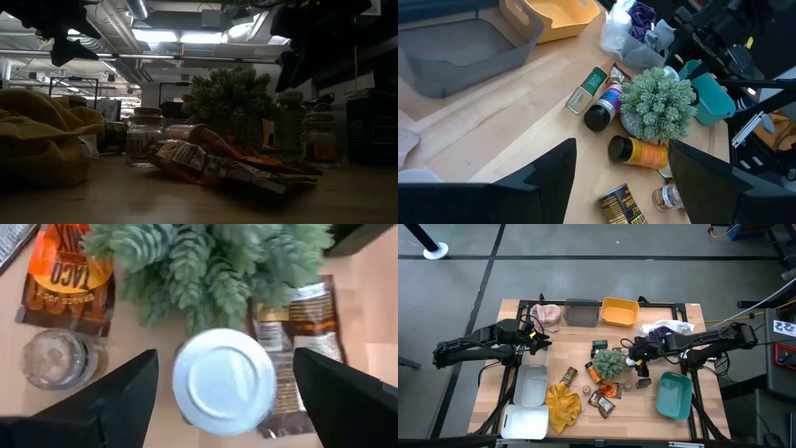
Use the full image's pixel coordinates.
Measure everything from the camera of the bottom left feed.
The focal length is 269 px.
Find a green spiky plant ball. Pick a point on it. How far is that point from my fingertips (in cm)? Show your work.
Where the fingertips would meet: pixel (223, 363), depth ≈ 10.9 cm
Green spiky plant ball: pixel (203, 226), depth ≈ 12.3 cm
Forward = object depth - fingertip depth = 12.3 - 10.9 = 1.4 cm
Right of the fingertips ≈ -0.8 cm
Down from the fingertips ≈ -6.0 cm
Straight-line distance = sqrt(forward^2 + right^2 + down^2) = sqrt(1.4^2 + (-0.8)^2 + (-6.0)^2) = 6.2 cm
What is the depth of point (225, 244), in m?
0.128
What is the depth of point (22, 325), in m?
0.227
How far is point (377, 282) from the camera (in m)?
0.241
